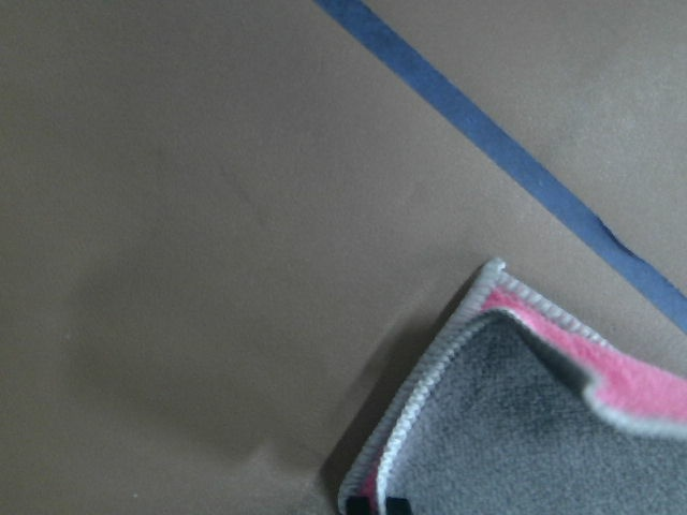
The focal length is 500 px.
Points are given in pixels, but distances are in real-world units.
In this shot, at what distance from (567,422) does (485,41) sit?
134 millimetres

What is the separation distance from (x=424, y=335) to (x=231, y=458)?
0.243 ft

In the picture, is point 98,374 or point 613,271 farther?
point 613,271

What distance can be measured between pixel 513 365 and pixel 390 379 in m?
0.04

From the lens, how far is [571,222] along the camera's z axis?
0.17 meters

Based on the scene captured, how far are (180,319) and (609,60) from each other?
0.556 ft

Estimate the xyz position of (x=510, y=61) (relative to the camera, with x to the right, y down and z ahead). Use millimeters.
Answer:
(56, -67, 168)

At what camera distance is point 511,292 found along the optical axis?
6.75 inches

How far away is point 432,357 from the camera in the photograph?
16.5 centimetres

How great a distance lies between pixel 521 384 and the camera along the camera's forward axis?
0.562ft

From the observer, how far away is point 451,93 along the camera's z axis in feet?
0.54

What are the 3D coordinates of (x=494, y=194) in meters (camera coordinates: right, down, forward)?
(0.051, -0.022, 0.169)

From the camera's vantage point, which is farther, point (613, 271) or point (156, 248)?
point (613, 271)

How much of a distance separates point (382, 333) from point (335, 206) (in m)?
0.04

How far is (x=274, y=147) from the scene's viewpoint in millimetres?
157

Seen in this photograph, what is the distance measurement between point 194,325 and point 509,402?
0.355ft

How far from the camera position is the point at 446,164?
0.546ft

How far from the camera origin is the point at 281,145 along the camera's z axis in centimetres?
15.8

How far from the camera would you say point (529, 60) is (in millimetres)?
169

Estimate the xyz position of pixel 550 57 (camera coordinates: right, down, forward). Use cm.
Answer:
(7.1, -7.0, 17.1)
